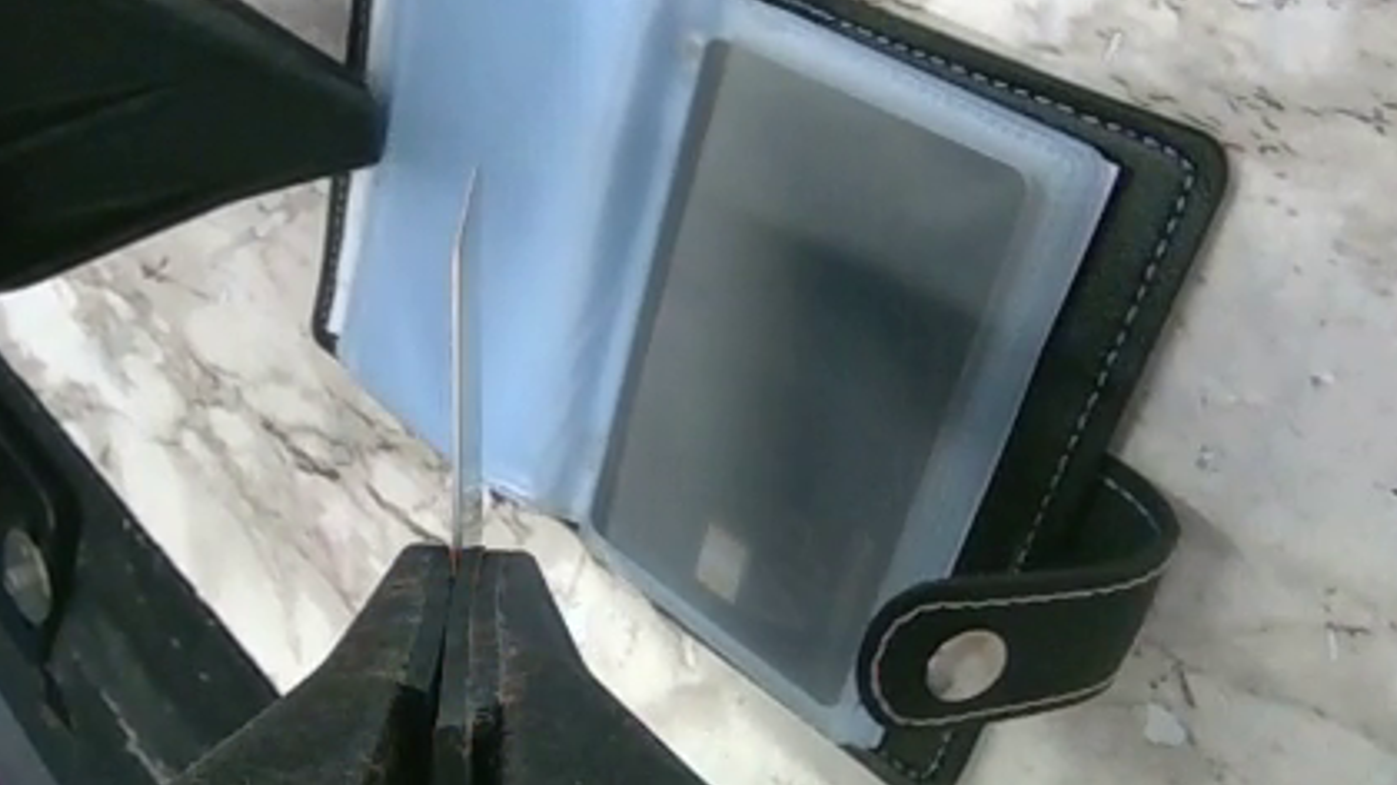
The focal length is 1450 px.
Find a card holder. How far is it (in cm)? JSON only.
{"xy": [577, 21], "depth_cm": 22.3}
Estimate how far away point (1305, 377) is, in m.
0.164
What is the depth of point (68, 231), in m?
0.246
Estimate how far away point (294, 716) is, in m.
0.097
